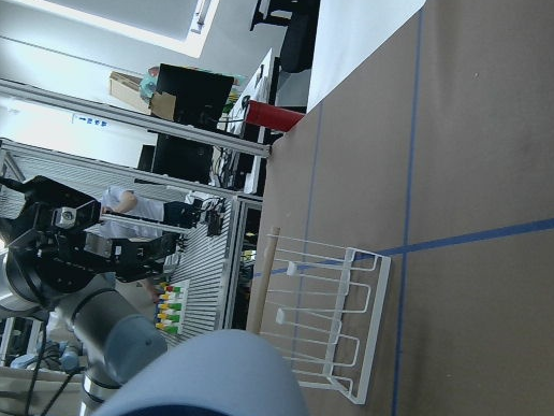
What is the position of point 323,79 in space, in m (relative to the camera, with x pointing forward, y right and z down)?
(1.454, 0.136, -0.376)

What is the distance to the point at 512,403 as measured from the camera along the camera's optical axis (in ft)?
1.587

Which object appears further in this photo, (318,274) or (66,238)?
(318,274)

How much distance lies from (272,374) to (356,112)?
34.17 inches

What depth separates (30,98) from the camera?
1324mm

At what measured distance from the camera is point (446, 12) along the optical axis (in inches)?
29.13

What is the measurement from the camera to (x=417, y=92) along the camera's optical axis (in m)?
0.773

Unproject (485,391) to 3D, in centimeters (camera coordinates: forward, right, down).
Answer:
(52.0, 22.0, 19.4)

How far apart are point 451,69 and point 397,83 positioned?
0.152 metres

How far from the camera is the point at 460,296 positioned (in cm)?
58.7

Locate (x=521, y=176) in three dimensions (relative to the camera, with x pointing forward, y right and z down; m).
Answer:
(0.531, 0.261, -0.033)

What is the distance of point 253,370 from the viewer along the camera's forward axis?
0.157 meters

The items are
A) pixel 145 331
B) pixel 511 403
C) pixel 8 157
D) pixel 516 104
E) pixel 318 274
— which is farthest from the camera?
pixel 8 157

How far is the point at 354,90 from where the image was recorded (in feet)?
3.322

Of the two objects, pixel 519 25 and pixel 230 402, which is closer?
pixel 230 402

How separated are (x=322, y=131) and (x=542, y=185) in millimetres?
681

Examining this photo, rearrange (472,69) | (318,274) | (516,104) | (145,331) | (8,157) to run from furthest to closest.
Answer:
(8,157), (318,274), (472,69), (145,331), (516,104)

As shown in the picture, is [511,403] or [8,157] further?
[8,157]

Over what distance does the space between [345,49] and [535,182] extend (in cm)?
92.3

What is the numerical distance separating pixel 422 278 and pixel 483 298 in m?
0.121

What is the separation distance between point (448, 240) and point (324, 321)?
14.60 inches

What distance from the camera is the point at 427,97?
2.437ft

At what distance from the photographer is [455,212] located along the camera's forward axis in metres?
0.627
